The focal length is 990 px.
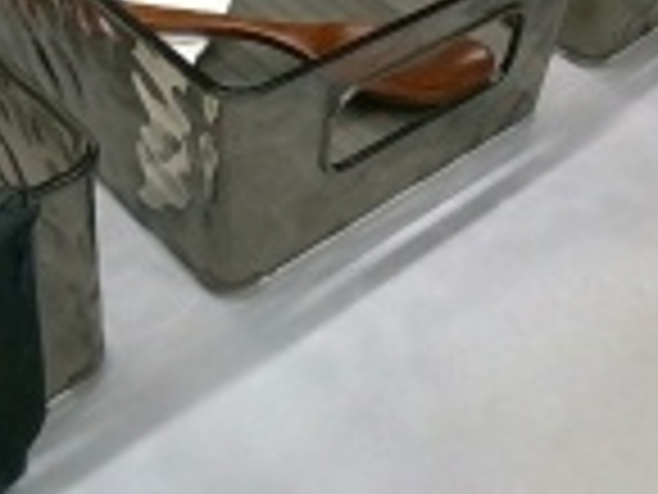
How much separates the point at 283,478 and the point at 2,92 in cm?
12.0

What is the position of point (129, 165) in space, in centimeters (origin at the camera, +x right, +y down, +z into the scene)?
(-5.9, -2.4, 29.1)

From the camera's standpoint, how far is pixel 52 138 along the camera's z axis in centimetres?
23.4

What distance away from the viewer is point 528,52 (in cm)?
32.3

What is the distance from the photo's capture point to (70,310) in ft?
0.797

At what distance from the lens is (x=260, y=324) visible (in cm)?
28.4

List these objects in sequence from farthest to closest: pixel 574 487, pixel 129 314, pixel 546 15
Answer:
pixel 546 15
pixel 129 314
pixel 574 487

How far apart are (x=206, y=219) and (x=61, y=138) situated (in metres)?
0.053

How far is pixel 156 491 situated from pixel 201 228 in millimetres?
71

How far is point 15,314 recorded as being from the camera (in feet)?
0.295

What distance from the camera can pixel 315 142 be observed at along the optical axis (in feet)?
0.875

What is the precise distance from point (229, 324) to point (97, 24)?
91 mm

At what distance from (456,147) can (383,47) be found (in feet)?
0.254

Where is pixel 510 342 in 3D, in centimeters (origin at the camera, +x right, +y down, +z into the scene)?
(5.3, 2.7, 28.9)

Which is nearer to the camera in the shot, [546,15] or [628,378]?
[628,378]

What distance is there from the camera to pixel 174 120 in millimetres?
255

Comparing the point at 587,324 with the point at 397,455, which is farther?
the point at 587,324

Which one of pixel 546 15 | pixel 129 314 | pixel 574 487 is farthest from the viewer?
pixel 546 15

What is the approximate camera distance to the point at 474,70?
13.11 inches

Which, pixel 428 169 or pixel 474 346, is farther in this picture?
pixel 428 169

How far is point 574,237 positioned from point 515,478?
3.65 inches

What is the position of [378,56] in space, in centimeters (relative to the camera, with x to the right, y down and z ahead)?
(1.3, -5.1, 26.0)

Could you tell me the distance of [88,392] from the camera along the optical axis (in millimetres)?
264
